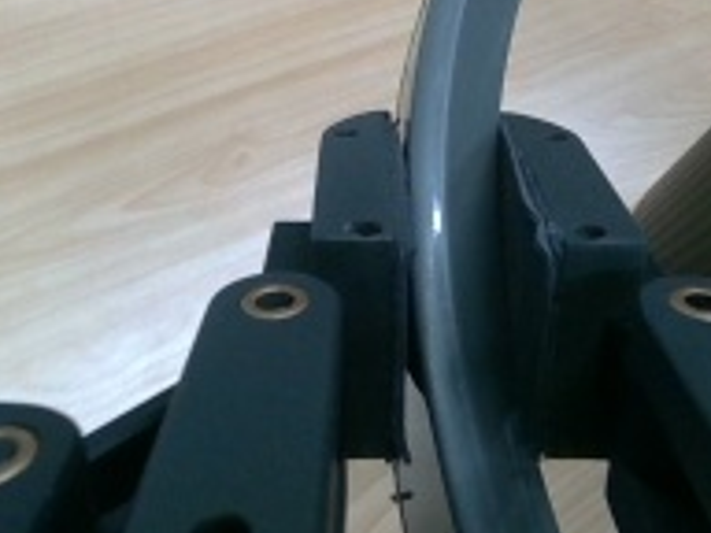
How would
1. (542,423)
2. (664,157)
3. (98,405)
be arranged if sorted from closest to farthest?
(542,423) < (98,405) < (664,157)

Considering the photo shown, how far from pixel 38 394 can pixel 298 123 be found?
182 millimetres

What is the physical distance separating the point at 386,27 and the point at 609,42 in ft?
0.473

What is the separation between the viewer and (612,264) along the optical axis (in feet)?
0.253

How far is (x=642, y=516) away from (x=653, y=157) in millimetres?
423

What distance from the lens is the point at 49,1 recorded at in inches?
16.67

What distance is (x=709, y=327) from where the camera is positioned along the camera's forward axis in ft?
0.231

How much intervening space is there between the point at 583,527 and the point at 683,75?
28.5 centimetres

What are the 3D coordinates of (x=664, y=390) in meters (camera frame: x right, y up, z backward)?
(0.026, -0.011, -0.068)

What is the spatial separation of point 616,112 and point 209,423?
1.487 feet

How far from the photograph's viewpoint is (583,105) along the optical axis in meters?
0.467

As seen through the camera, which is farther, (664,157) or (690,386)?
(664,157)

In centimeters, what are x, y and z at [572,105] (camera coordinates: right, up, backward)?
(12.9, 9.6, -46.6)

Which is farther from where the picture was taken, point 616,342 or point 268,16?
point 268,16

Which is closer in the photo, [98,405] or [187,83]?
[98,405]

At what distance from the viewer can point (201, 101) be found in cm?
42.0

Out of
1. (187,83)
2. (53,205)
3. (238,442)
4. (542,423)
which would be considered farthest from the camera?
(187,83)

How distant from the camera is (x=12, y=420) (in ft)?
0.212

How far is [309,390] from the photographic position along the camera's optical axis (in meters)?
0.065

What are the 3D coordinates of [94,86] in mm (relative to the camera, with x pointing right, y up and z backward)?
(-133, 92, -411)

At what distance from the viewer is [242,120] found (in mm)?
420

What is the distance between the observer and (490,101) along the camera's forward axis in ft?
0.328
